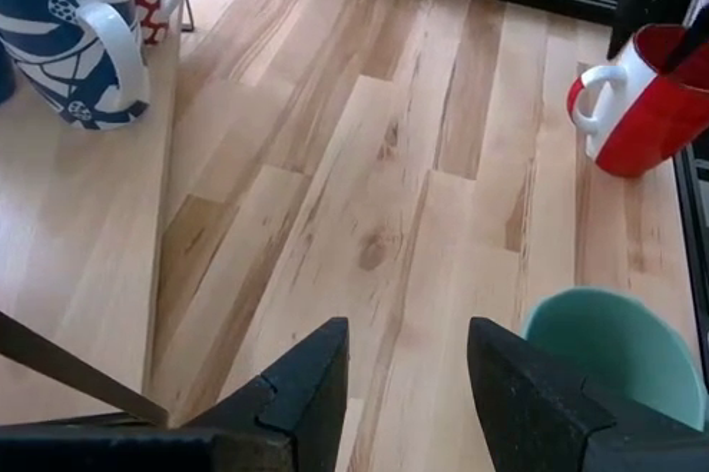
[request] Compared with panning right, does panning the camera left carry less or more chance of the handle at (600, 75) blocking the middle of the view?
[reply] Less.
[request] Measuring in pixels up from the bottom edge of the photo, is the handle at (600, 75) at a greater height than the green mug at (593, 326)?
[reply] Yes.
